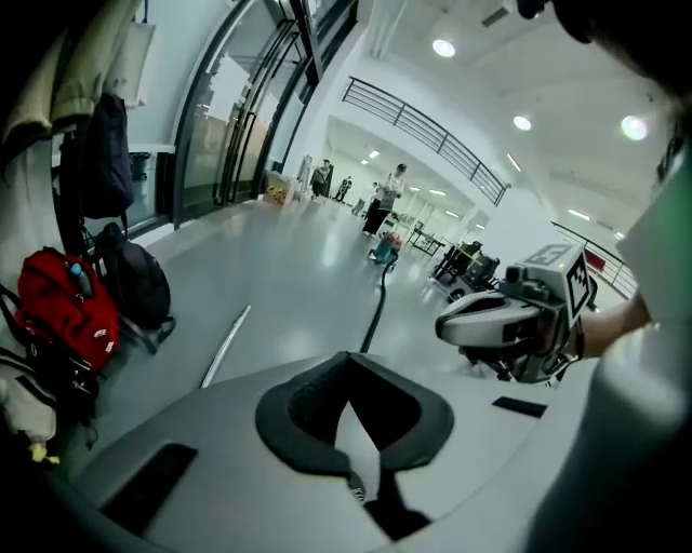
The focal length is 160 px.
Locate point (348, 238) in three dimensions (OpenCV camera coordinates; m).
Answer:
(0.049, -0.606, 2.778)

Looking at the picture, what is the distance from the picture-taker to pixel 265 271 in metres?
1.153

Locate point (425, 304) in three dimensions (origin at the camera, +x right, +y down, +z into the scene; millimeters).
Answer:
(974, 379, 1868)

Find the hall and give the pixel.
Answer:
(380, 201)

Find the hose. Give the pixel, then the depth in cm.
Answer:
(375, 319), 122.8 cm

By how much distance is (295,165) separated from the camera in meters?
2.938

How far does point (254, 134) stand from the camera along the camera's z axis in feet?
5.043

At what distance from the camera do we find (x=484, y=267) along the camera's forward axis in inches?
149.56

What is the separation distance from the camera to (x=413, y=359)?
103.9 cm

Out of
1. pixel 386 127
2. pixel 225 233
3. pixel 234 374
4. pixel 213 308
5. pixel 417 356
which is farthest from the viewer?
pixel 386 127

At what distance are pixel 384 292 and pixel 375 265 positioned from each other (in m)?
0.663

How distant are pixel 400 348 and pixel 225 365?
106.4 centimetres

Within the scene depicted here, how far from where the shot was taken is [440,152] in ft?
12.438

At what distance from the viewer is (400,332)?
123.6 centimetres

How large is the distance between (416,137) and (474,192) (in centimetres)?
264.0

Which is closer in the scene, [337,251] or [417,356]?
[417,356]

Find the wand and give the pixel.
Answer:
(226, 346)

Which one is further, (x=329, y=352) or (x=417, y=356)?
(x=417, y=356)

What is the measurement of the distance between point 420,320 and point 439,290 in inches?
54.60

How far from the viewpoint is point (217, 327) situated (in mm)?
656
